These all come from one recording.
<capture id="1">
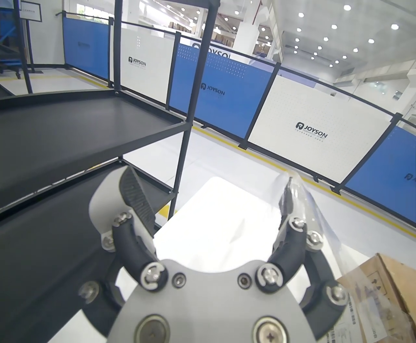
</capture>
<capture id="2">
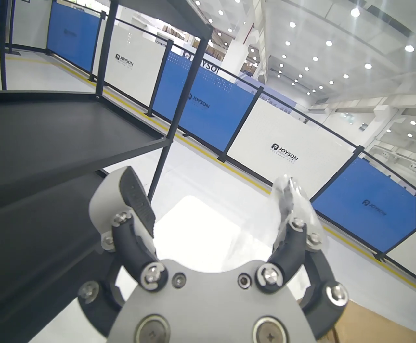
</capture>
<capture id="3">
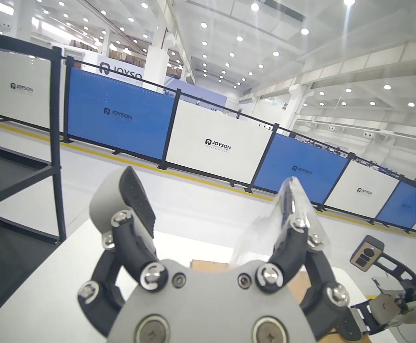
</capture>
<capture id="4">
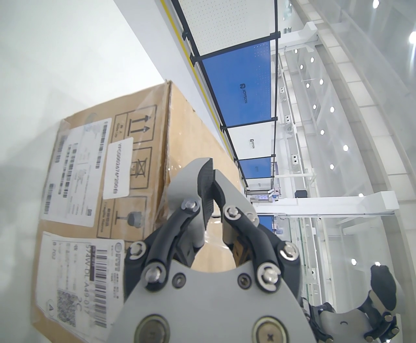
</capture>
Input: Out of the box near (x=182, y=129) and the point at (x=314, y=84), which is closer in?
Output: The box near (x=182, y=129)
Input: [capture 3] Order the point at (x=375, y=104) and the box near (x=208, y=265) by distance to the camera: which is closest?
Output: The box near (x=208, y=265)
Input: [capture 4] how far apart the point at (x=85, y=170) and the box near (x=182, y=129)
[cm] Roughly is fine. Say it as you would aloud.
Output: Ten centimetres
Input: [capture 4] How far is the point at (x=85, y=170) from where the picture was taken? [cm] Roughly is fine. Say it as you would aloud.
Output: Fifteen centimetres
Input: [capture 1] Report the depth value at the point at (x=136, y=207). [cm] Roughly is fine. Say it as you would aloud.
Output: Nine centimetres
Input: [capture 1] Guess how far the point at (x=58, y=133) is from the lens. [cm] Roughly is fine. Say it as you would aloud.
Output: Thirty-one centimetres
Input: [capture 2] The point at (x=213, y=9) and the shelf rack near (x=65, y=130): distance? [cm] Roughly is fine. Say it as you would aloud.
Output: Six hundred forty-one centimetres
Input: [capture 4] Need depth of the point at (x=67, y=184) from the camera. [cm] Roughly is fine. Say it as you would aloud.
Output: Fifteen centimetres
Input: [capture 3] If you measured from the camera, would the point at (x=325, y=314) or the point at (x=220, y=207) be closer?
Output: The point at (x=325, y=314)
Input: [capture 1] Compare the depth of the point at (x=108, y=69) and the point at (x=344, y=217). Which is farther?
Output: The point at (x=108, y=69)
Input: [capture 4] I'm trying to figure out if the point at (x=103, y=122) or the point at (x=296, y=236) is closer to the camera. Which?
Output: The point at (x=103, y=122)
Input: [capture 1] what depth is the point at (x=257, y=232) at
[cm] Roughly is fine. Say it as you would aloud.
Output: Thirty-nine centimetres
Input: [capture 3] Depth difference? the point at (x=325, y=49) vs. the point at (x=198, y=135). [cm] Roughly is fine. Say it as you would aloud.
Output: One hundred seventy centimetres
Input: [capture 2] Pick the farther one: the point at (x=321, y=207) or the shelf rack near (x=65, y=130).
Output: The point at (x=321, y=207)
